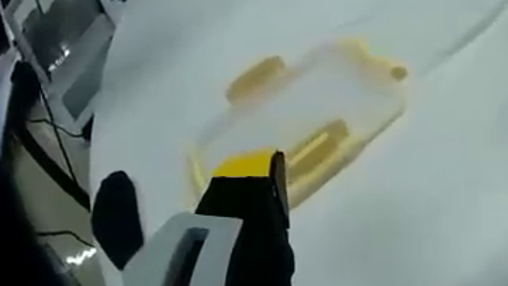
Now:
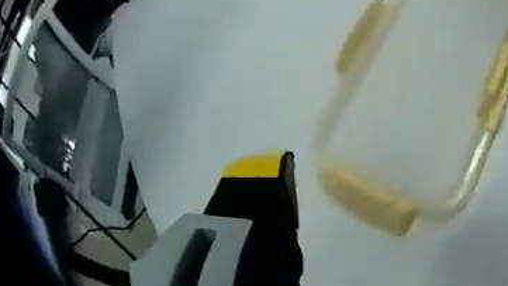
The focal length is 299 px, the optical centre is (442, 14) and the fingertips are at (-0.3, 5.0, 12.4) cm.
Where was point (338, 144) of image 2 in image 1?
[209, 151]
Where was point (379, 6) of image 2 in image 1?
[276, 62]
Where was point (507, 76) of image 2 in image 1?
[337, 147]
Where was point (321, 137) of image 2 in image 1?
[201, 142]
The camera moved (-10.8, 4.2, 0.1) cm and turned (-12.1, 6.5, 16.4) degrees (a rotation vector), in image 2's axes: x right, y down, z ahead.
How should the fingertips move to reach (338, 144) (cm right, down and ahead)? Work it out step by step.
Same point in image 1: (209, 151)
Lens distortion: too large to triangulate
Estimated depth ≈ 17.7 cm
Right of the camera ≈ -6.9 cm
Down from the camera ≈ 8.6 cm
From the fingertips = (right, down, depth) - fingertips = (-6.9, 8.6, 17.7) - (-0.3, 5.0, 12.4) = (-6.6, 3.6, 5.3) cm
Between the fingers? no
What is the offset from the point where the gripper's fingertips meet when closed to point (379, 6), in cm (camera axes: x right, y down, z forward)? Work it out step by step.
Same point in image 1: (276, 62)
Lens distortion: too large to triangulate
Estimated depth ≈ 21.0 cm
Right of the camera = (x - centre x) · depth / focal length = (379 - 442) · 21.0 / 299 = -4.4 cm
Down from the camera = (y - centre y) · depth / focal length = (6 - 14) · 21.0 / 299 = -0.6 cm
From the fingertips = (right, down, depth) - fingertips = (-4.4, -0.6, 21.0) - (-0.3, 5.0, 12.4) = (-4.1, -5.6, 8.6) cm
Between the fingers? no
